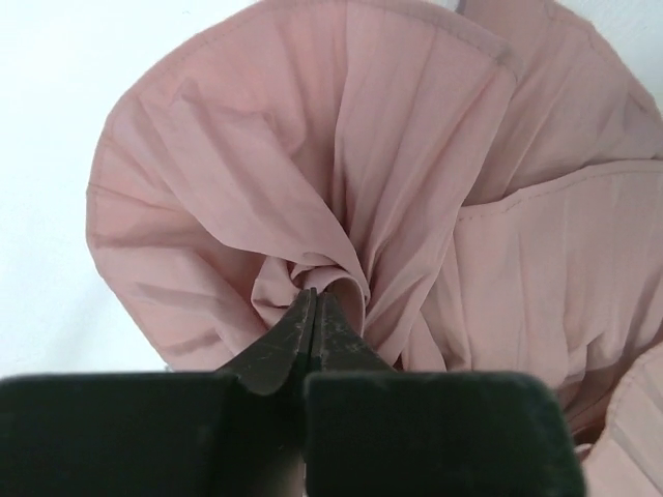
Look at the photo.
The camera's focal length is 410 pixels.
Input: is the surface at [617, 397] nearer to camera compared to the surface at [296, 447]
Options: Yes | No
Output: No
Input: From the camera, how far is the surface at [464, 366]?
Options: 4 in | 8 in
Output: 8 in
Input: I want the one farther from the camera, the surface at [81, 79] or the surface at [295, 197].
Options: the surface at [295, 197] | the surface at [81, 79]
Output: the surface at [81, 79]
Input: Looking at this photo, what's the depth of the surface at [614, 260]?
Options: 8 in | 4 in
Output: 8 in
Input: From this vantage point, how far off is the surface at [182, 38]?
Options: 8 in | 15 in
Output: 8 in
